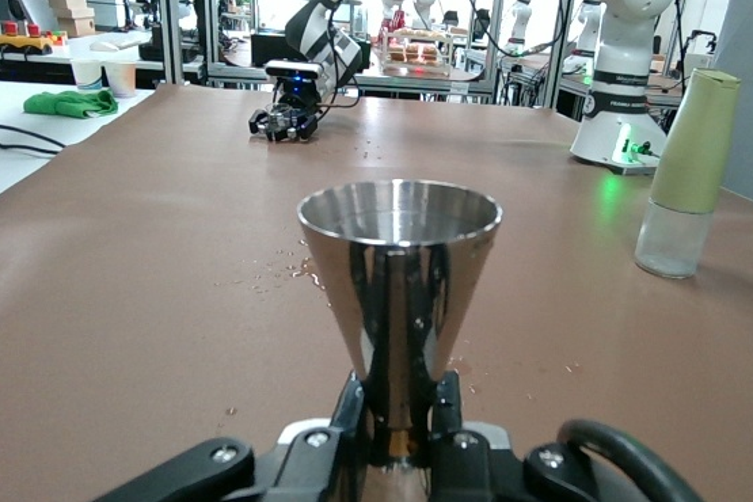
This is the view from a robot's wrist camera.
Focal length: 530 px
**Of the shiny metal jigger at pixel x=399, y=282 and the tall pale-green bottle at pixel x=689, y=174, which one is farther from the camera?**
tall pale-green bottle

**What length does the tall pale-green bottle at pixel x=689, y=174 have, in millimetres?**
237

